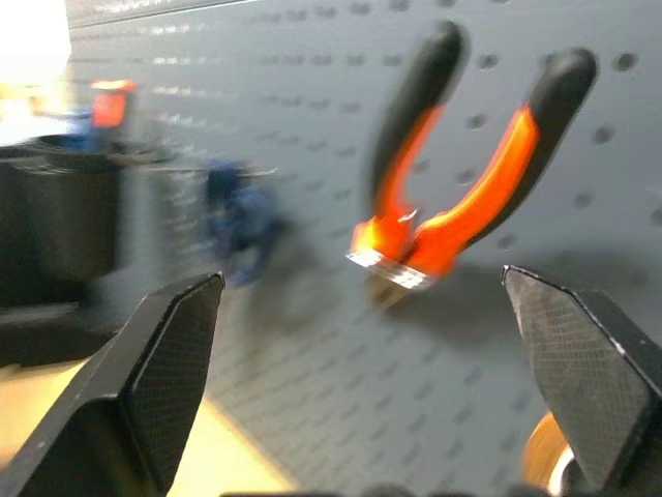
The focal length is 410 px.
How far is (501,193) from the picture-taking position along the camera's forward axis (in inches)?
5.54

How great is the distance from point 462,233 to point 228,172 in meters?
0.16

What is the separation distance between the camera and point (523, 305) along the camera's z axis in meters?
0.10

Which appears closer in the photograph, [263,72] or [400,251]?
[400,251]

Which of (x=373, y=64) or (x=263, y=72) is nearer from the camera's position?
(x=373, y=64)

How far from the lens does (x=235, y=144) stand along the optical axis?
11.45 inches

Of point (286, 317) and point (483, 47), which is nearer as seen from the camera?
point (483, 47)

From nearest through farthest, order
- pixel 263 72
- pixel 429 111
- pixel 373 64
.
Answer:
pixel 429 111 < pixel 373 64 < pixel 263 72

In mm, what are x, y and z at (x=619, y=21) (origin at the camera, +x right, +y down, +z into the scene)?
(97, -75, 132)

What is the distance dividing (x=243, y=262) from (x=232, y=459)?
0.709 ft

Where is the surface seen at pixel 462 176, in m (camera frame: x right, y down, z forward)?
(0.061, -0.032, 0.177)

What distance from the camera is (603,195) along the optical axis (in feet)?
0.48

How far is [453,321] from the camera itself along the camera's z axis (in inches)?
8.05

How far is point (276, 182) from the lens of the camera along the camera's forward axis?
0.27 metres

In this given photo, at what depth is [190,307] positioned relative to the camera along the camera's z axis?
3.26 inches

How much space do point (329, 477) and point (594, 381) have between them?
29.4 centimetres

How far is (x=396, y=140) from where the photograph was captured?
129 millimetres

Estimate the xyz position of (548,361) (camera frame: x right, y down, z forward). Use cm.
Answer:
(4.8, 2.4, 8.6)

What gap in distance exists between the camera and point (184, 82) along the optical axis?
318 mm

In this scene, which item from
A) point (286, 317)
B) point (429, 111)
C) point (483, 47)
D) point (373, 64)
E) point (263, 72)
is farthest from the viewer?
point (286, 317)

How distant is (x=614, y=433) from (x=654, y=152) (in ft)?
0.37

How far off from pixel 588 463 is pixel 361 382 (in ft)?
0.65

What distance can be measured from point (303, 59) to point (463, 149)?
11.0cm
